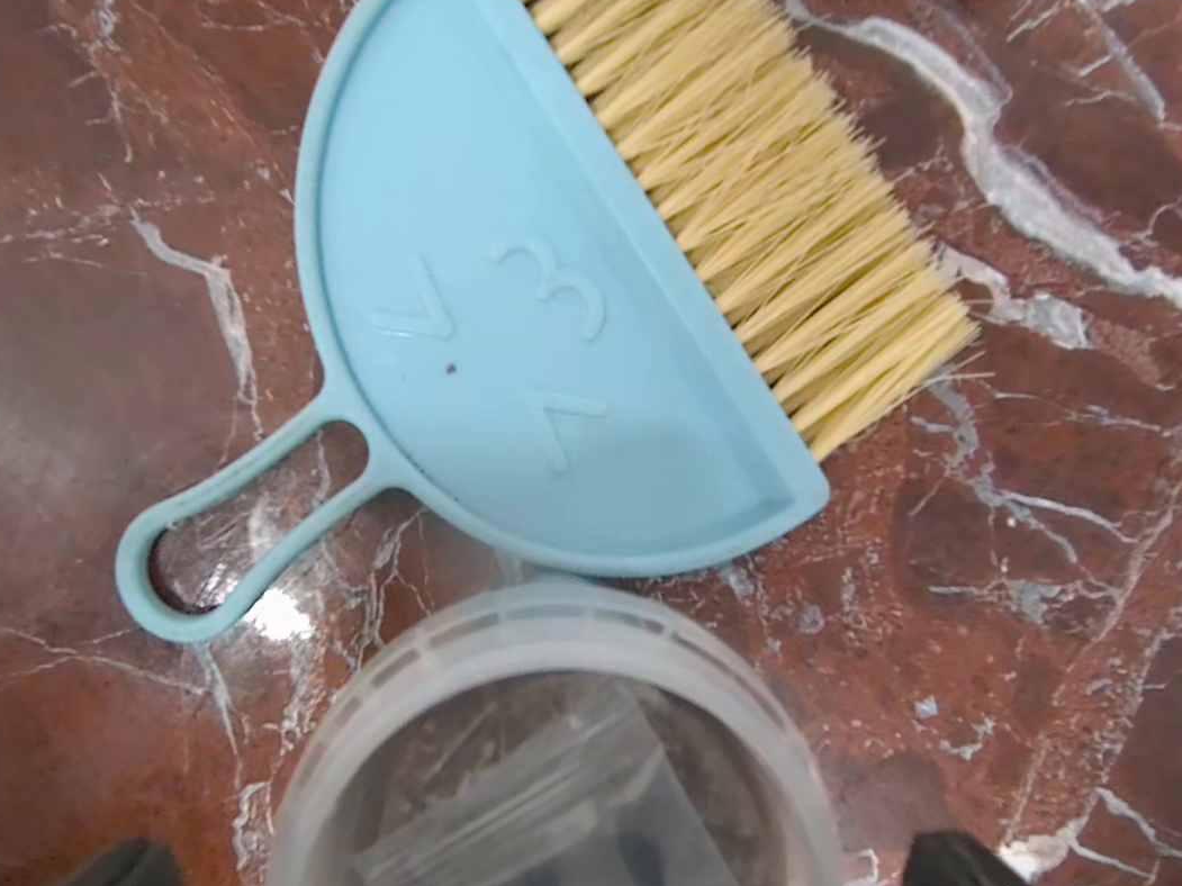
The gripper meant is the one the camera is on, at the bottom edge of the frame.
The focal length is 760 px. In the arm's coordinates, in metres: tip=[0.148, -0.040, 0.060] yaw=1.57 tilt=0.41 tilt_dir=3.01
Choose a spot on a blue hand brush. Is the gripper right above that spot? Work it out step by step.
Blue hand brush: pixel (515, 299)
Going straight down, the gripper lands at: (523, 700)
Error right in the picture ≈ -0.001 m
Error up in the picture ≈ 0.073 m
Picture right, in the arm's axes = (cos(yaw), sin(yaw)) = (cos(1.57), sin(1.57)) = (0.001, 1.000)
Picture up, in the arm's axes = (-sin(yaw), cos(yaw)) = (-1.000, 0.001)
Move = error right * picture right + error up * picture up = -0.001 * (0.001, 1.000) + 0.073 * (-1.000, 0.001) = (-0.073, -0.001) m
New position = tip + move = (0.148, -0.040) + (-0.073, -0.001) = (0.075, -0.041) m
Distance to move = sqrt((-0.073)^2 + (-0.001)^2) = 0.073 m
Lined up (within 0.02 m)? 0.073 >= 0.02, so no
